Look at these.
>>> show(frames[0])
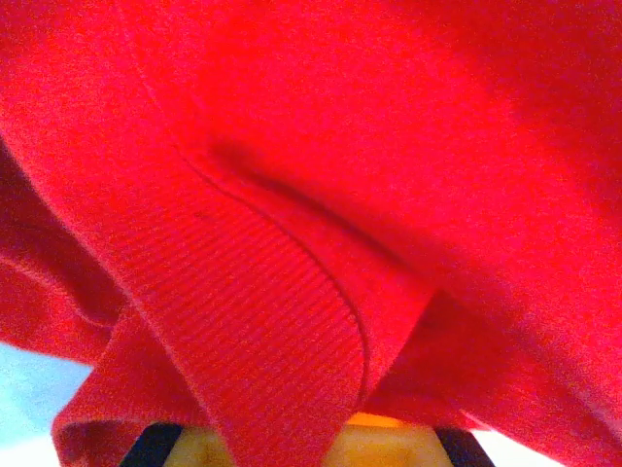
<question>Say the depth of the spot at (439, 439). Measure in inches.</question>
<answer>2.3 inches.</answer>
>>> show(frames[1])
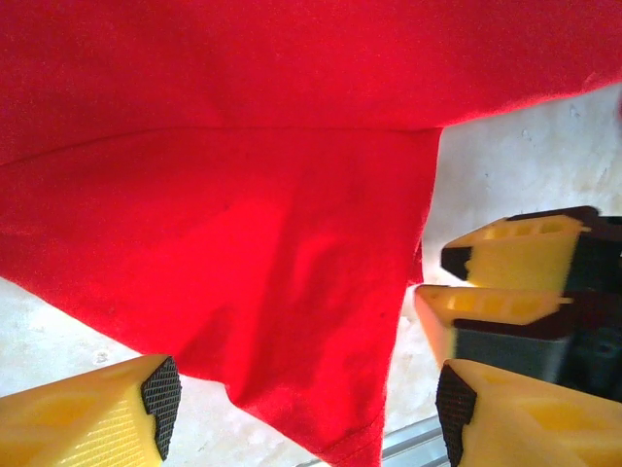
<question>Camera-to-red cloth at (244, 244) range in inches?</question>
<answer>6.4 inches.</answer>
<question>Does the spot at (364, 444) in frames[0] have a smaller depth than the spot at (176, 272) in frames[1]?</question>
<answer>Yes.</answer>
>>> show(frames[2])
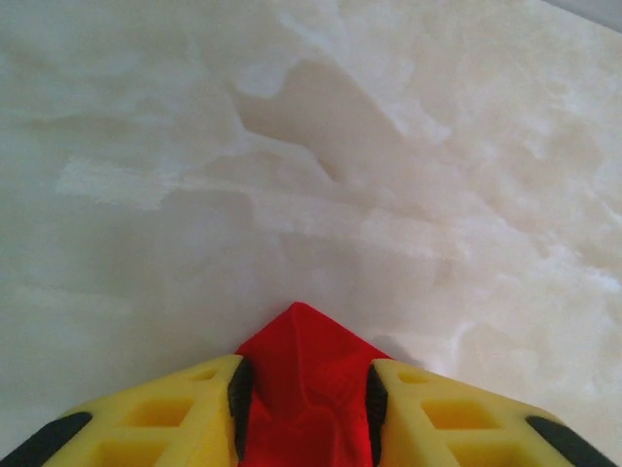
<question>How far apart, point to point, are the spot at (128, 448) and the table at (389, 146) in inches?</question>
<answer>3.6 inches.</answer>
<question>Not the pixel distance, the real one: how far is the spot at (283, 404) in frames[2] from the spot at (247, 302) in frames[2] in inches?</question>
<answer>1.0 inches.</answer>
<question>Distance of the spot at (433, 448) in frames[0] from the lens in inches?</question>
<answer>2.2 inches.</answer>
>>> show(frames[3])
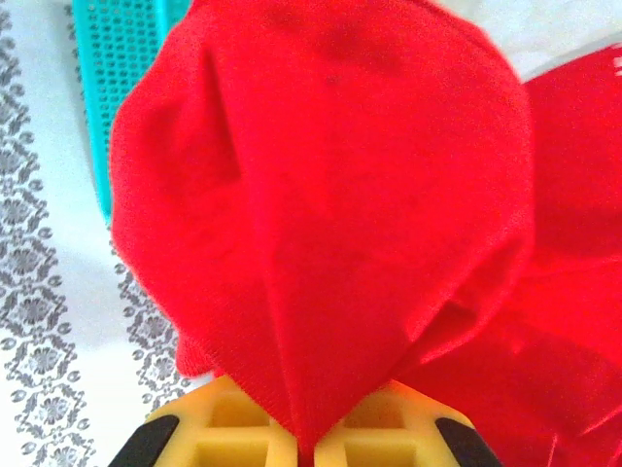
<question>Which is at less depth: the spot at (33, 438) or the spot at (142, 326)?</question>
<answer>The spot at (33, 438).</answer>
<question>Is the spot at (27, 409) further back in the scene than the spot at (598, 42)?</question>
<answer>Yes.</answer>
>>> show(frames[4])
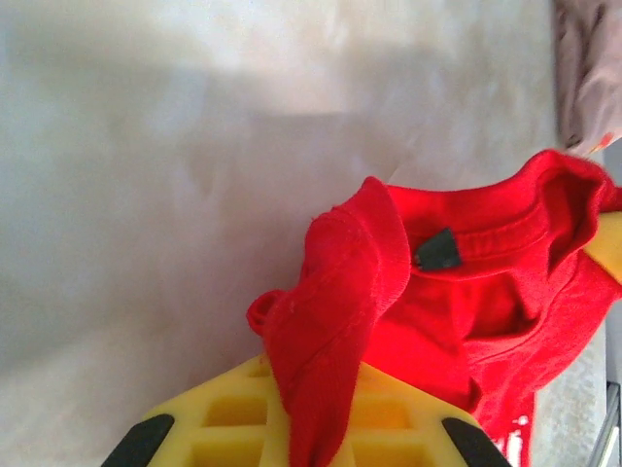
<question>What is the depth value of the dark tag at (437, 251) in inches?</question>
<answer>4.9 inches.</answer>
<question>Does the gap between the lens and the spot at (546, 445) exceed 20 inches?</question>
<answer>No.</answer>
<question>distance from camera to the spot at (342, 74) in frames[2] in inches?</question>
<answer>4.0 inches.</answer>
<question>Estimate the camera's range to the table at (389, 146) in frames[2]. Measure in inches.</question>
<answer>4.2 inches.</answer>
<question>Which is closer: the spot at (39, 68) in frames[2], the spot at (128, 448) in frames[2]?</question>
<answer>The spot at (128, 448) in frames[2].</answer>
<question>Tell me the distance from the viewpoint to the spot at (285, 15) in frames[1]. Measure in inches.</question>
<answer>5.8 inches.</answer>
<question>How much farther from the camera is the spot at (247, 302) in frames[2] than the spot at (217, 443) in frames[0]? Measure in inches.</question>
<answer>1.4 inches.</answer>
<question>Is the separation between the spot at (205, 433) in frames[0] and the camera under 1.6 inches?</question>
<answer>No.</answer>
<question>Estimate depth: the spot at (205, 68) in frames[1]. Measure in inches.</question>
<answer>5.5 inches.</answer>
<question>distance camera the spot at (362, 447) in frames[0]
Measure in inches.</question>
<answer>2.3 inches.</answer>
